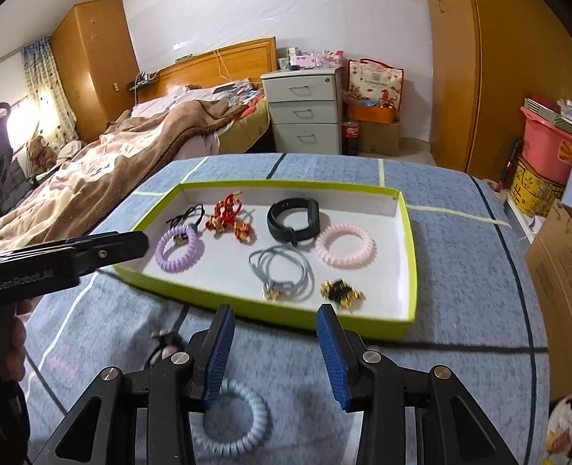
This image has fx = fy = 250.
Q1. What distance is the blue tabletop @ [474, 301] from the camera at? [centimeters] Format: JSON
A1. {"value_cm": 15.7}

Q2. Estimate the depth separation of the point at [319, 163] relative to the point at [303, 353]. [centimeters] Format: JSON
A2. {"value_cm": 19.6}

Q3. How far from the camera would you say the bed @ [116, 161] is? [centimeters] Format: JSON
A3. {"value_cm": 70.5}

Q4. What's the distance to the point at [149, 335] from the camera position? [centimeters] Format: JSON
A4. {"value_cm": 17.3}

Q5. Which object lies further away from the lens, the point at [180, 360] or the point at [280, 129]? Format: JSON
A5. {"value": "point at [280, 129]"}

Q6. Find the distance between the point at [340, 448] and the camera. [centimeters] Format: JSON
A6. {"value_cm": 10.1}

